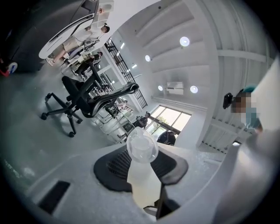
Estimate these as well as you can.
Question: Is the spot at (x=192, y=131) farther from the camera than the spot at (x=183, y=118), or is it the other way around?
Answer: the spot at (x=183, y=118)

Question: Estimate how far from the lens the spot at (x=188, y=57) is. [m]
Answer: 3.29 m

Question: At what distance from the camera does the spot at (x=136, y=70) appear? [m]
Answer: 6.29 m

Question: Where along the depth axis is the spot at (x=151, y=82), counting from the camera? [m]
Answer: 7.13 m

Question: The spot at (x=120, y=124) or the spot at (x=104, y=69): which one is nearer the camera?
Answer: the spot at (x=120, y=124)

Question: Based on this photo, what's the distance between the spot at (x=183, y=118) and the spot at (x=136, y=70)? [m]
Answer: 6.37 m

